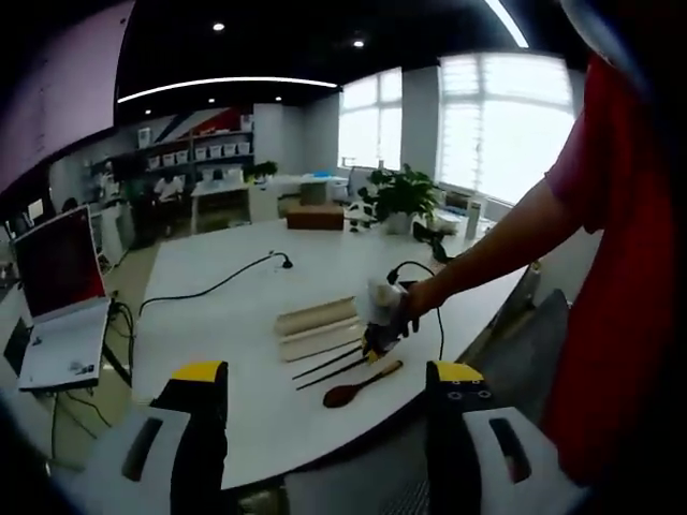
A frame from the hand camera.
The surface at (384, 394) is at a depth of 0.359 meters.
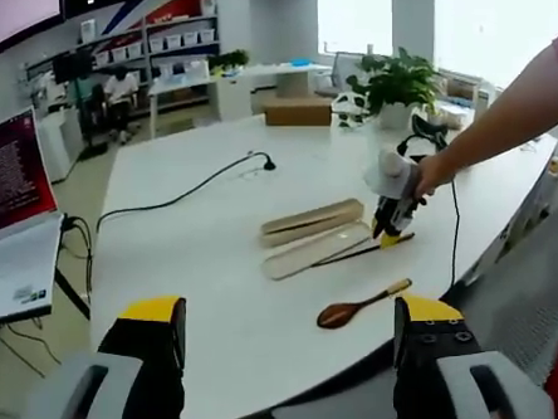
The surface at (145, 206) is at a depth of 0.678 meters.
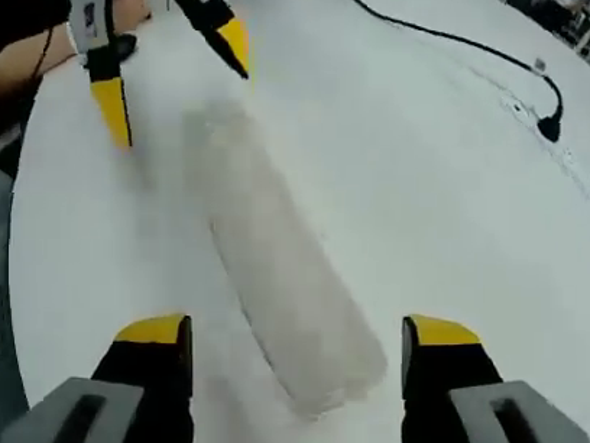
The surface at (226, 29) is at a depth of 0.178 meters.
